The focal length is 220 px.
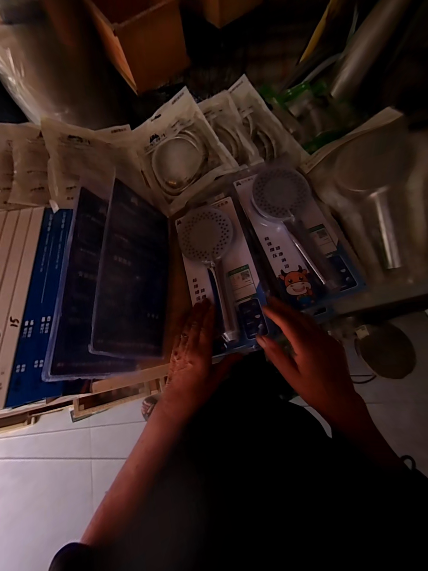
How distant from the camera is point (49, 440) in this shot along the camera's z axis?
1.239m

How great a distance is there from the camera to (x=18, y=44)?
1105 mm

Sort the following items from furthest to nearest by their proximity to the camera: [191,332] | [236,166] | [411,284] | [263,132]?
1. [263,132]
2. [236,166]
3. [411,284]
4. [191,332]

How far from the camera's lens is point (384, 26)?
55.9 centimetres

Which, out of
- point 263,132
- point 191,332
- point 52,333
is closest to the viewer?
point 52,333

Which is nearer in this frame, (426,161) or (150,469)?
(150,469)

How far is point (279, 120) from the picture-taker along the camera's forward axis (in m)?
0.511

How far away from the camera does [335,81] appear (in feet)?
2.159

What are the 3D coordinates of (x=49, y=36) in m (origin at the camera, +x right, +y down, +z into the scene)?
(-0.850, -1.282, 1.132)

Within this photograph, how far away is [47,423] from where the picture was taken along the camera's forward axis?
126.2 cm

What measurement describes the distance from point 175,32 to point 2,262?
1487mm

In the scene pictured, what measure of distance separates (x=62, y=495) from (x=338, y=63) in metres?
2.176

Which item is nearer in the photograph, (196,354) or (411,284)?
(196,354)

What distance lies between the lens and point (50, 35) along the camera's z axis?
3.709 ft

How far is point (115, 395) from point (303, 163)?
120.1cm

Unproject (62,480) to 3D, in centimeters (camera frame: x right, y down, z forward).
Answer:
(-81.6, 105.6, 118.5)

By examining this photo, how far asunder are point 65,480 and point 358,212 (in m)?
1.774

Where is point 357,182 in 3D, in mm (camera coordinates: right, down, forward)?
(252, -180, 384)

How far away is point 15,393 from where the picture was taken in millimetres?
280

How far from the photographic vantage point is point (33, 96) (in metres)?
1.291

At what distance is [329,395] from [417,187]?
393 millimetres

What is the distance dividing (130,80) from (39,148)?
1.061m

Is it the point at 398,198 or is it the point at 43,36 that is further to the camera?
the point at 43,36
